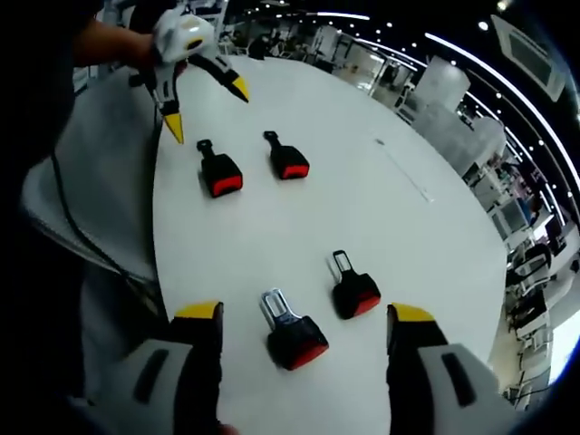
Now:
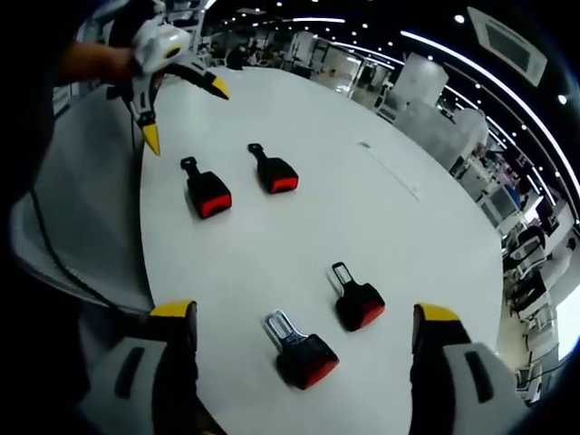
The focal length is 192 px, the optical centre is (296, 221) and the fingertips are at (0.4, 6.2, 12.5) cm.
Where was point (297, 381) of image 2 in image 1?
[285, 362]
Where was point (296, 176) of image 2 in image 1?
[307, 164]
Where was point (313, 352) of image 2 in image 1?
[304, 333]
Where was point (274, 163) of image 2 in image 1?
[287, 151]
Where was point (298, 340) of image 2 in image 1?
[291, 320]
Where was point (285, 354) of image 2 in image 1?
[276, 333]
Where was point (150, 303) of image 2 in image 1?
[154, 272]
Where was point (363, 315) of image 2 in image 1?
[358, 304]
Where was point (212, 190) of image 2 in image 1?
[225, 171]
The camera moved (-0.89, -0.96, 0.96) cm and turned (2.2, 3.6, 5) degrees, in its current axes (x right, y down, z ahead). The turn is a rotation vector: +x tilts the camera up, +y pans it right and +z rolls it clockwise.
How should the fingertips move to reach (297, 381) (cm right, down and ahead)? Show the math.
Match in image 1: (285, 362)
Lens distortion: large, but it has little effect on this depth
Without the rotation = (285, 362) rotated by (-2.2, -3.6, -5) degrees = (285, 375)
Parallax in x = 285 - 297 = -12 px
Pixels from centre = 285 - 296 = -11 px
Depth = (focal length * move right - pixels from centre * move ahead) / parallax = (192 * (-0.89) - (-11) * 0.96) / (-12) = (-170.88 - (-10.56)) / (-12) = -160.32 / (-12) = 13.4 cm
Right of the camera ≈ 0.1 cm
Down from the camera ≈ 15.1 cm
From the fingertips = (right, down, depth) - fingertips = (0.1, 15.1, 13.4) - (0.4, 6.2, 12.5) = (-0.3, 8.9, 0.9) cm
Would closing now pinch that exact spot? no
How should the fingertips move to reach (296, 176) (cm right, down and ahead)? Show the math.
Match in image 1: (307, 164)
Lens distortion: small
Without the rotation = (307, 164) rotated by (-2.2, -3.6, -5) degrees = (290, 172)
Parallax in x = 290 - 296 = -6 px, too small to triangulate
Estimated depth ≈ 30.1 cm
Right of the camera ≈ 0.1 cm
Down from the camera ≈ -7.3 cm
From the fingertips = (right, down, depth) - fingertips = (0.1, -7.3, 30.1) - (0.4, 6.2, 12.5) = (-0.3, -13.5, 17.6) cm
Would closing now pinch that exact spot? no
